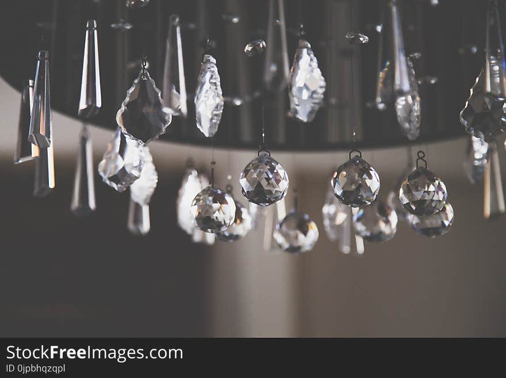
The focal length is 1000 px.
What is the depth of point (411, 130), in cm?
65.5
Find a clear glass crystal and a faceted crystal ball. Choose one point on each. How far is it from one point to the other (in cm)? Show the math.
Clear glass crystal: pixel (175, 71), depth ≈ 66.4 cm
Faceted crystal ball: pixel (264, 180), depth ≈ 61.0 cm
Gap across the image ≈ 9.4 cm
Depth gap = 66.4 - 61.0 = 5.4 cm
Distance = √(gap across the image² + depth gap²) = √(9.4² + 5.4²) = 10.8 cm
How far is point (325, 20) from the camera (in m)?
0.746
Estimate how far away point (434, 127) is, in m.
0.825
